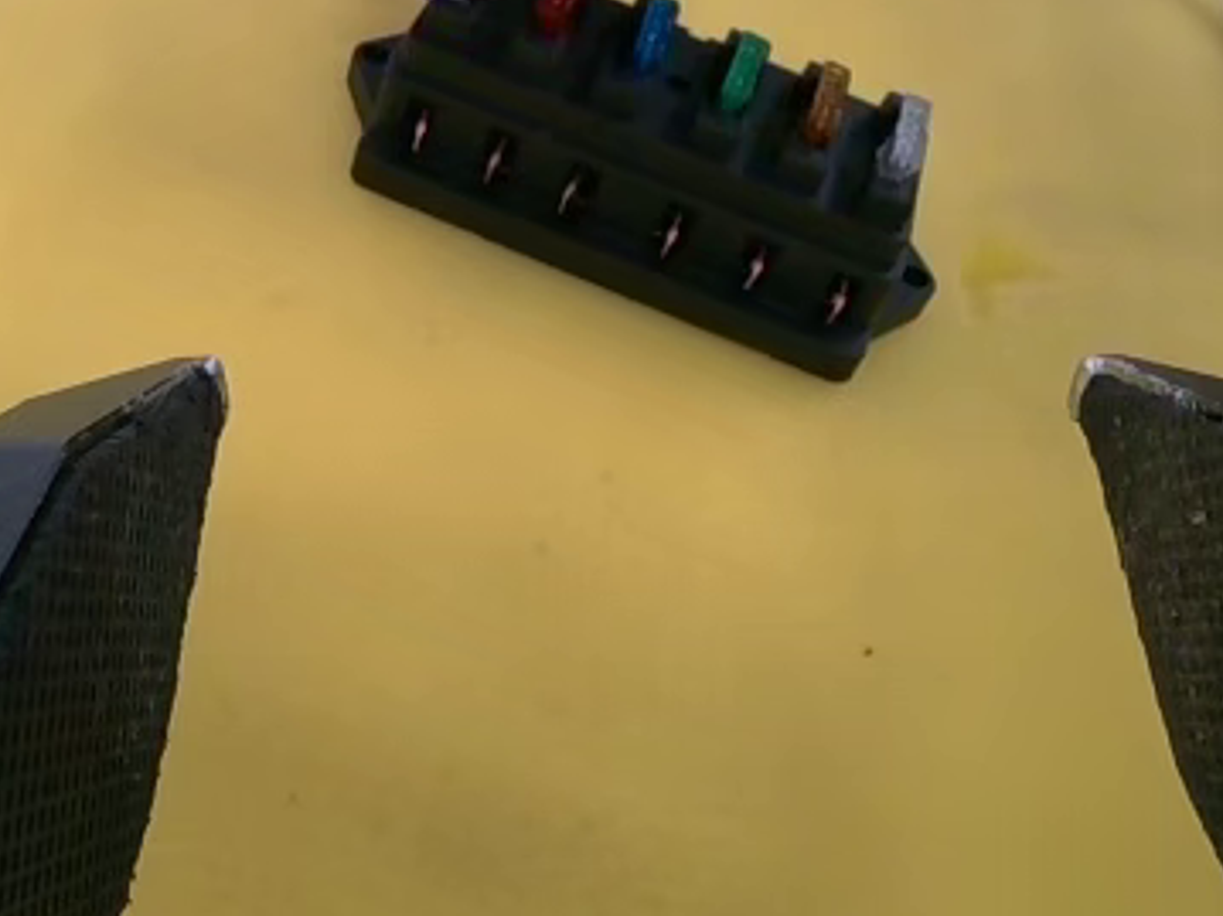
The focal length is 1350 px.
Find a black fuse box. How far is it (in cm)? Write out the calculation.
Pixel: (696, 178)
Opposite edges: (600, 282), (696, 38)
Span in the image = √((696 - 600)² + (282 - 38)²) = 262 px
Actual span ≈ 4.8 cm
Depth = focal length × actual span / span in the image = 1350 × 4.8 / 262 = 24.7 cm
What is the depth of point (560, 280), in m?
0.242
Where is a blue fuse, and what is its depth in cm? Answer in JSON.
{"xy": [655, 11], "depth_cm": 23.4}
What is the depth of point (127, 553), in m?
0.083
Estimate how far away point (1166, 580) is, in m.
0.092
